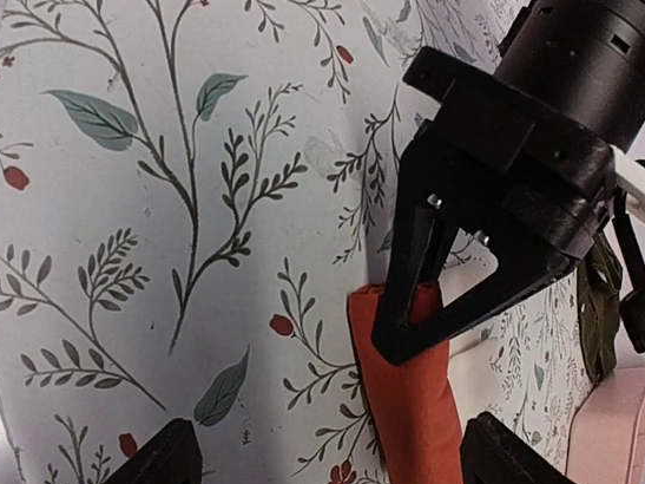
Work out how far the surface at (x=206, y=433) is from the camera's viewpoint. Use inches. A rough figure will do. The depth is 5 in.
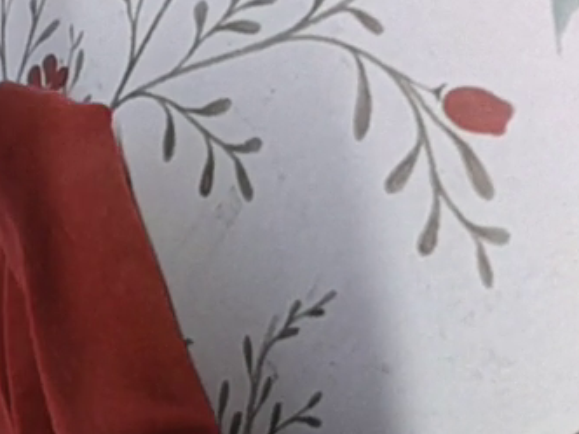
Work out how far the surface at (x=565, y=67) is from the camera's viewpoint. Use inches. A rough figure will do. The depth is 3 in.
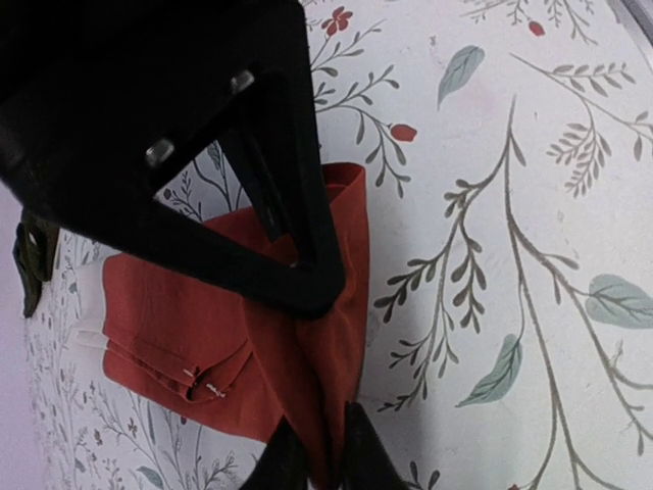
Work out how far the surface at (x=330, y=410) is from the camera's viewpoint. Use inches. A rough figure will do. The depth is 3 in.
